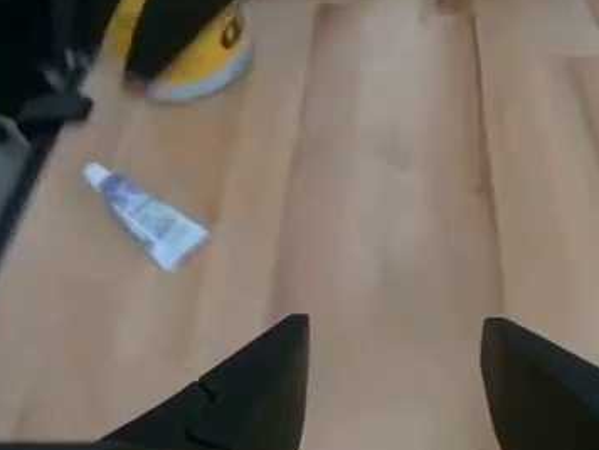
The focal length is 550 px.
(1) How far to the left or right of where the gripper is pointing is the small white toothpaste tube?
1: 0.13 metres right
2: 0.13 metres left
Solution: 2
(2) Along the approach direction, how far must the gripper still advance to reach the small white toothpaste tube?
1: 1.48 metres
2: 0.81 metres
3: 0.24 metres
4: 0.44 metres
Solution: 3
